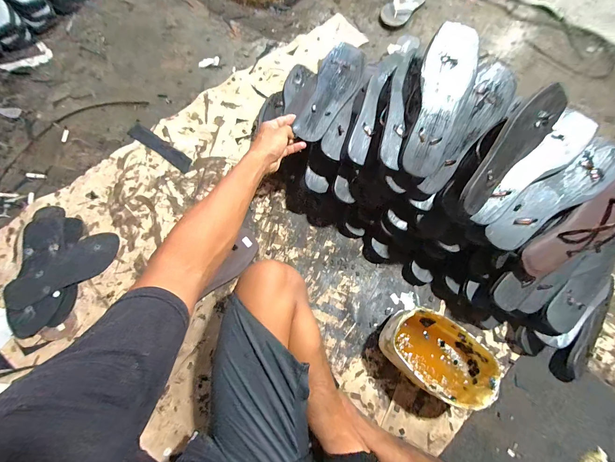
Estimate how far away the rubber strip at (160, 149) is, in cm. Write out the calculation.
Endpoints: (131, 127), (189, 167)
Actual size ≈ 20.0 cm
Size in pixels = √((189 - 131)² + (167 - 127)²) = 70 px
Focal length ≈ 280 px
Depth = focal length · actual size / size in pixels = 280 · 20.0 / 70 = 80.0 cm
